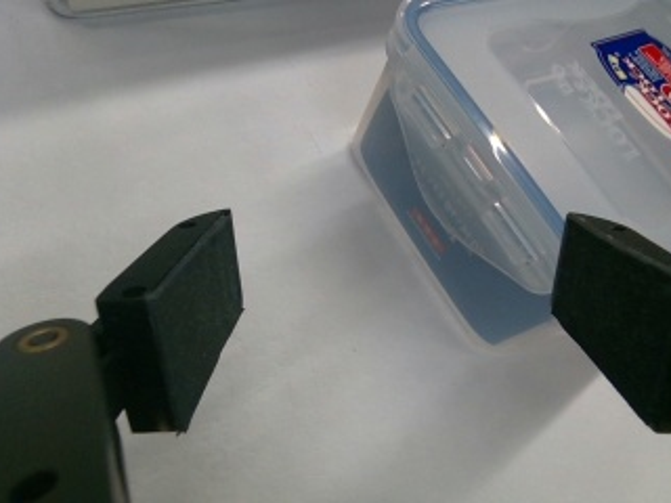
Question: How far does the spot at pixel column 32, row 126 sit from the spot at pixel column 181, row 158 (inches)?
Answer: 1.9

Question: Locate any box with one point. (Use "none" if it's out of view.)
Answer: column 596, row 158

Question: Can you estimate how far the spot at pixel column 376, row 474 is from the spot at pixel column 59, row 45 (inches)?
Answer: 7.7

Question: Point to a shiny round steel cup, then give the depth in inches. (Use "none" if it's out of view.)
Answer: none

